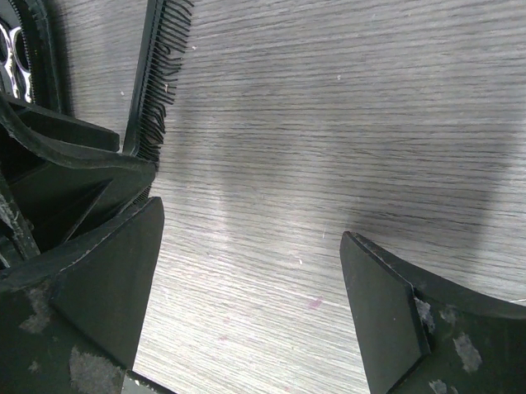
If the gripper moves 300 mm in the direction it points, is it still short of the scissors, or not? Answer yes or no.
no

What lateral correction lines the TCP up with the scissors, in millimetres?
left 153

